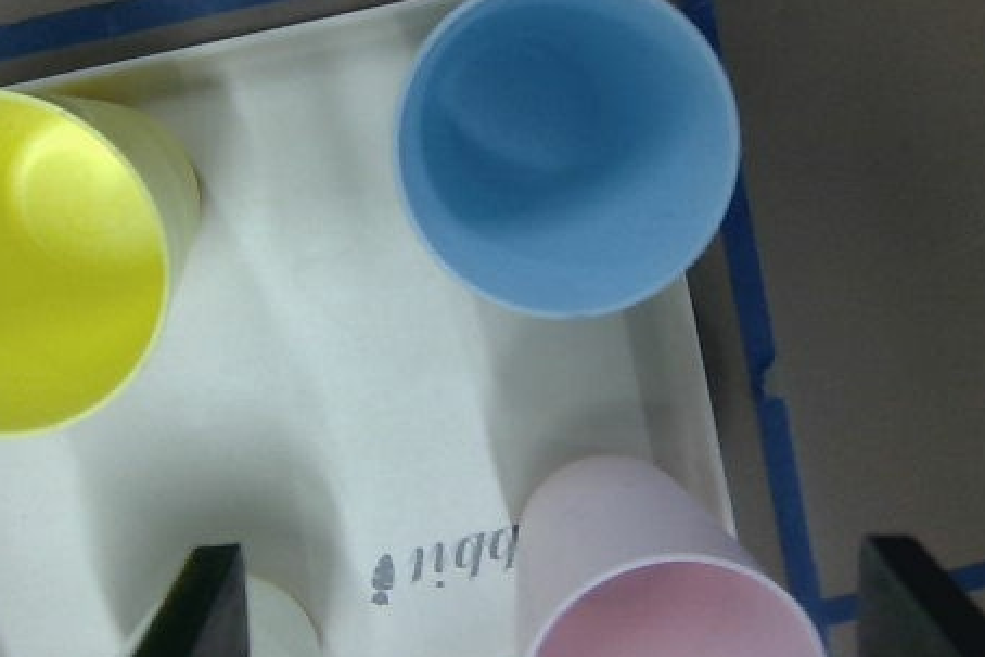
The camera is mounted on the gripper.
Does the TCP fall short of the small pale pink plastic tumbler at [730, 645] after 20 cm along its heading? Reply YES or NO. NO
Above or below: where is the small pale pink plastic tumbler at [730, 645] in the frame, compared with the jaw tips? below
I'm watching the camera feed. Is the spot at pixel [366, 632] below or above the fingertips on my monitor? below
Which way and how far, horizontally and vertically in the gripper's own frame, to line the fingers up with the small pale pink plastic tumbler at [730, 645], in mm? right: 58 mm and down: 76 mm
